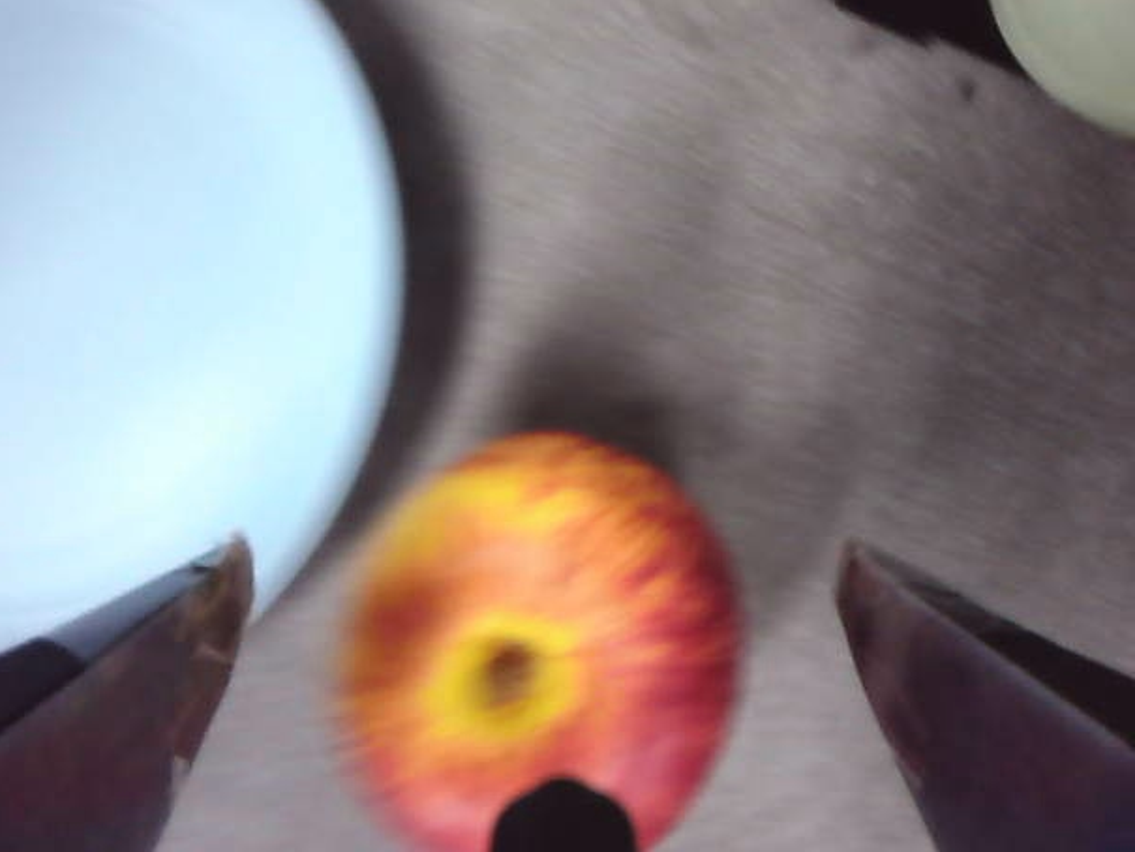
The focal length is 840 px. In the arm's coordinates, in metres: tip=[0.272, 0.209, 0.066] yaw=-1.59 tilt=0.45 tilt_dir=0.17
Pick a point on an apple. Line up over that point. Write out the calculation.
Apple: pixel (541, 640)
Spot straight below the gripper: (548, 562)
Offset right in the picture ≈ -0.001 m
Offset up in the picture ≈ -0.012 m
Picture right, in the arm's axes = (cos(yaw), sin(yaw)) = (cos(-1.59), sin(-1.59)) = (-0.019, -1.000)
Picture up, in the arm's axes = (-sin(yaw), cos(yaw)) = (1.000, -0.019)
Move = offset right × picture right + offset up × picture up = -0.001 × (-0.019, -1.000) + (-0.012) × (1.000, -0.019) = (-0.012, 0.001) m
Goal = tip + move = (0.272, 0.209) + (-0.012, 0.001) = (0.260, 0.210) m
Length of the move = √((-0.012)² + 0.001²) = 0.012 m
Already lined up (within 0.02 m)? 0.012 < 0.02, so yes
